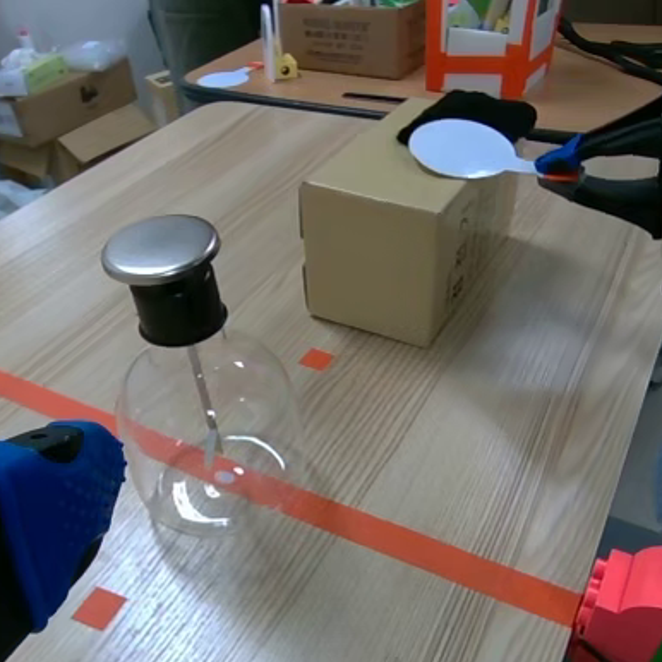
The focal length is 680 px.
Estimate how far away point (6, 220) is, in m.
0.647
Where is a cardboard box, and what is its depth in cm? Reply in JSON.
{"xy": [402, 237], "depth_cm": 41.9}
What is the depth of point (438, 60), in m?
0.804
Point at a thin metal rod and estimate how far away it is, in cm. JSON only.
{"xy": [191, 352], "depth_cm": 30.0}
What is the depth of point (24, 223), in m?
0.639
